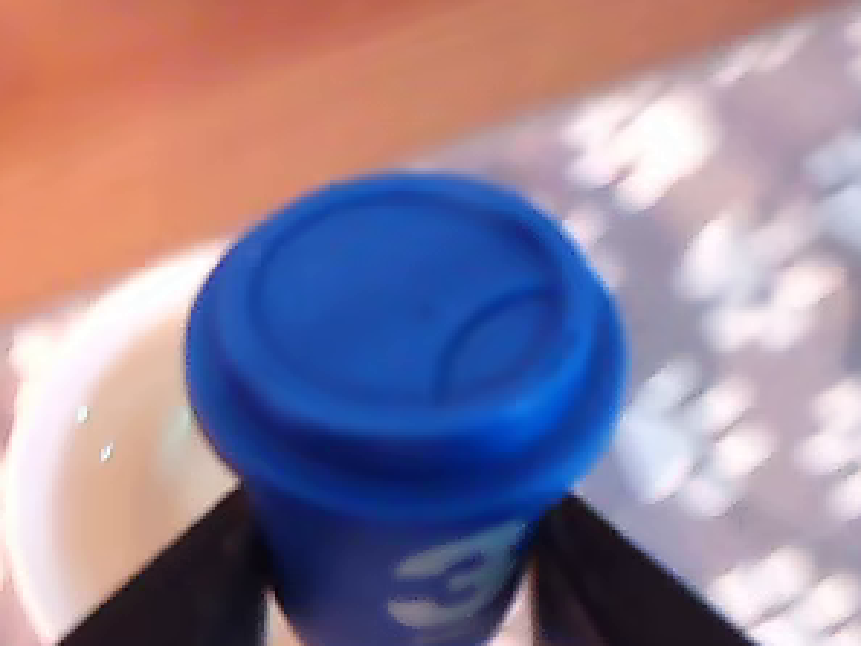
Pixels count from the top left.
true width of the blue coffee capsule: 1.2 in
